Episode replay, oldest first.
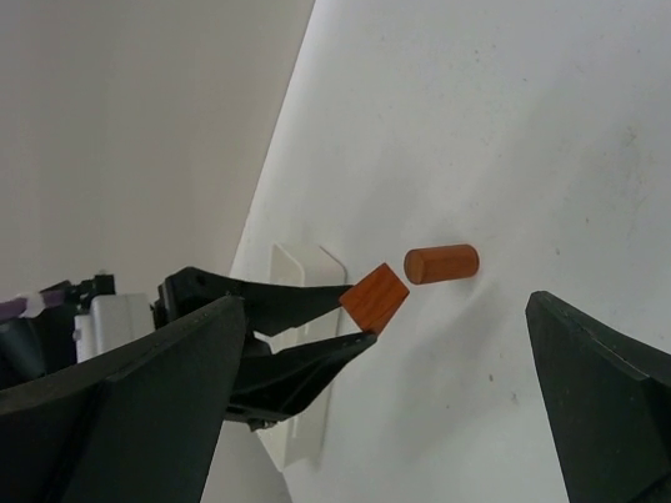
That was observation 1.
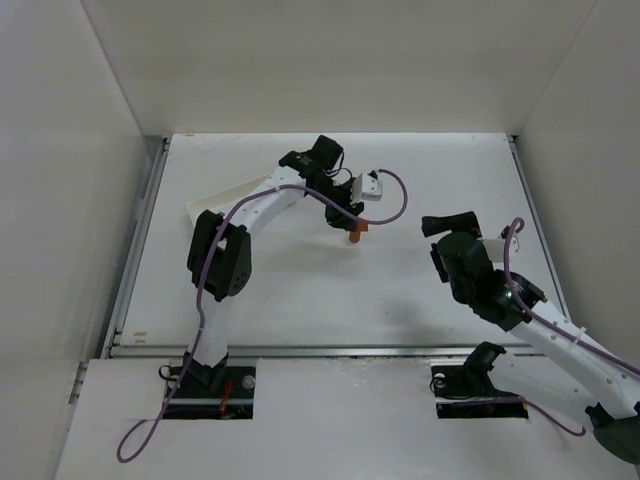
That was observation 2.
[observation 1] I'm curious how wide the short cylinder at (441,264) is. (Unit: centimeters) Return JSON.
{"answer_cm": 2.8}
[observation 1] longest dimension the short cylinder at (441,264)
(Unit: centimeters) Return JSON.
{"answer_cm": 6.6}
